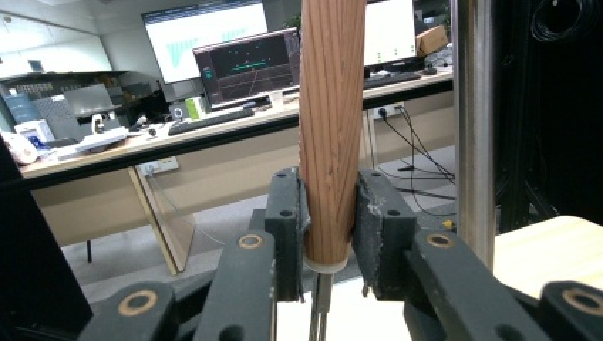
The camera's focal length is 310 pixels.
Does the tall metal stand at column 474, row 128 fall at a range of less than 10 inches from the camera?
yes
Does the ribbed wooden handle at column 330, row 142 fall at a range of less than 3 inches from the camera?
no
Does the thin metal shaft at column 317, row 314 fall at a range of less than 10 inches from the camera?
yes
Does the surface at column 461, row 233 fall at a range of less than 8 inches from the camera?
yes
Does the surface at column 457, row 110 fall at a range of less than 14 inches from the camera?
yes
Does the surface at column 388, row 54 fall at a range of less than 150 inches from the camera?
yes
